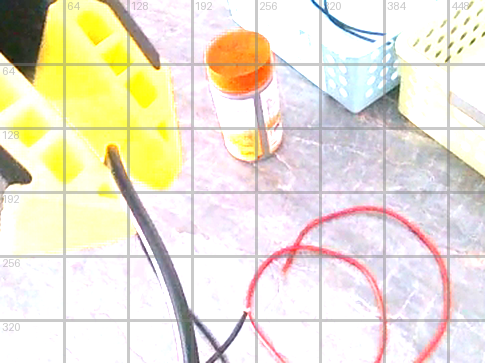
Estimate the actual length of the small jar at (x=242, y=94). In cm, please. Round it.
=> 11 centimetres
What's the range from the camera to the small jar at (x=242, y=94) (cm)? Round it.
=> 40 centimetres
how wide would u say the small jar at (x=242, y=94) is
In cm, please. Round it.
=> 5 centimetres
